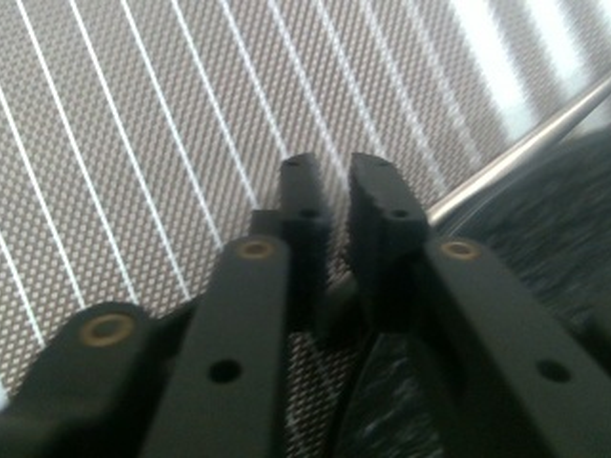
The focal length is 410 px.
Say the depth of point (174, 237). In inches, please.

about 4.4 inches

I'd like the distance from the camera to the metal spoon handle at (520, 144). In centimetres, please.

about 12.4 centimetres

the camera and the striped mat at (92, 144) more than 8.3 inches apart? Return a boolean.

false

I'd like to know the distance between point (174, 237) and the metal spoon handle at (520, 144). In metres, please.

about 0.104 metres

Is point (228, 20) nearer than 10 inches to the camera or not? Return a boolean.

true

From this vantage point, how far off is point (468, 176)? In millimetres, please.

about 121 millimetres

